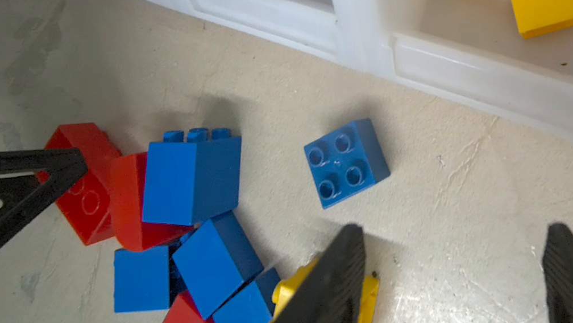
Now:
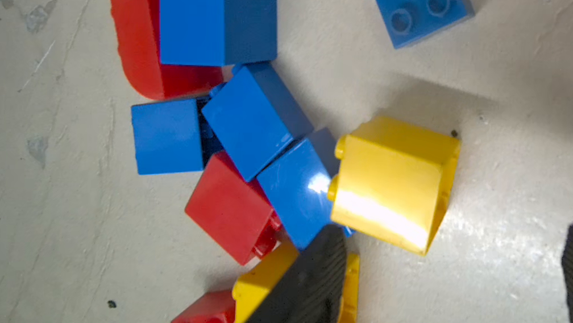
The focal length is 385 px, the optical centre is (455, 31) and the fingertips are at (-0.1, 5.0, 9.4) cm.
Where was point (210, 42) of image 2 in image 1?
[182, 205]
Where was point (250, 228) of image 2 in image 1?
out of view
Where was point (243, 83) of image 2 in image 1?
[207, 232]
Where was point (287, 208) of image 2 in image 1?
out of view
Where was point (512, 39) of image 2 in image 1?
[418, 195]
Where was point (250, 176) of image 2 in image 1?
[207, 314]
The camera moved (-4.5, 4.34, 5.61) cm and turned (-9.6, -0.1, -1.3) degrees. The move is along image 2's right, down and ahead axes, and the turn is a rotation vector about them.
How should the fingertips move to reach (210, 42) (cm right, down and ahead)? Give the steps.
Match in image 1: (182, 205)
Lens distortion: small, but non-square pixels can throw off triangulation
Depth by eye ≈ 16.1 cm
Right of the camera = (x − centre x) × depth / focal length = (210 − 455) × 16.1 / 385 = -10.2 cm
Down from the camera = (y − centre y) × depth / focal length = (42 − 31) × 16.1 / 385 = 0.5 cm
Offset = (right, down, depth) − fingertips = (-10.2, 0.5, 16.1) − (-0.1, 5.0, 9.4) = (-10.1, -4.5, 6.7) cm
If I closed now, would that point be between the fingertips? no
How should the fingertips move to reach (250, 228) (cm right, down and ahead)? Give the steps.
Match in image 1: out of view, so can't triangulate
Depth by eye ≈ 17.7 cm
Right of the camera ≈ -9.4 cm
Down from the camera ≈ 8.5 cm
Offset = (right, down, depth) − fingertips = (-9.4, 8.5, 17.7) − (-0.1, 5.0, 9.4) = (-9.3, 3.5, 8.3) cm
If I closed now, would that point be between the fingertips? no
